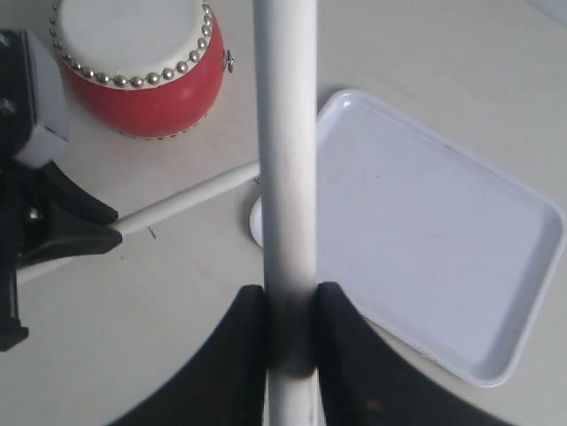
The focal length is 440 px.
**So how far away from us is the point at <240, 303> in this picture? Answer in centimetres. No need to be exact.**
10 cm

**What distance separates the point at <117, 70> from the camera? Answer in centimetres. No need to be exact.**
32 cm

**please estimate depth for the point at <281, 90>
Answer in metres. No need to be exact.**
0.09 m

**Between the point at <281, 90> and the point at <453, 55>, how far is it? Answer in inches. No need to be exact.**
18 in

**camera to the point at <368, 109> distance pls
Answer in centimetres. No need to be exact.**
45 cm

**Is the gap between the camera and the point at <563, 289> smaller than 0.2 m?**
no

